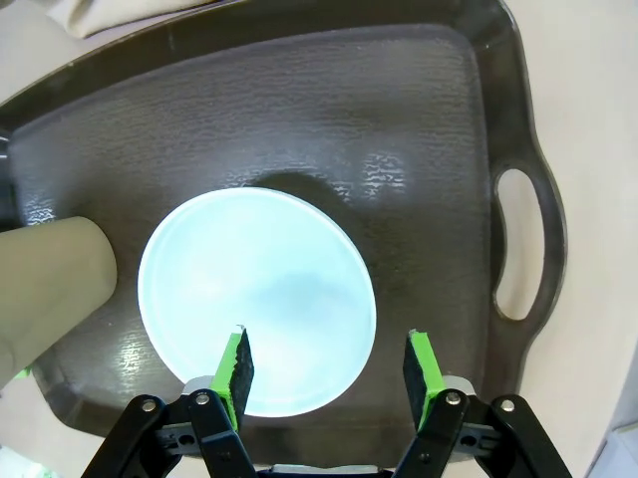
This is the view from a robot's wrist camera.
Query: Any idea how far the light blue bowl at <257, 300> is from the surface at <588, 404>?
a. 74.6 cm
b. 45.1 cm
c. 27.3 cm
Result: c
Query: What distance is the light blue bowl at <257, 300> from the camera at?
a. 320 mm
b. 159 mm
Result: b
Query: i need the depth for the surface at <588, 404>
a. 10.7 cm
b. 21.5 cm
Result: b
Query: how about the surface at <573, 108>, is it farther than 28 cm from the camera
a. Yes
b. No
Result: b
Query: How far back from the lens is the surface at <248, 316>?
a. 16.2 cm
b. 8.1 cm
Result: a
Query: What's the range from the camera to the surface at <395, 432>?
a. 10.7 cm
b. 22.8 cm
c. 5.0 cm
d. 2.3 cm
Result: b
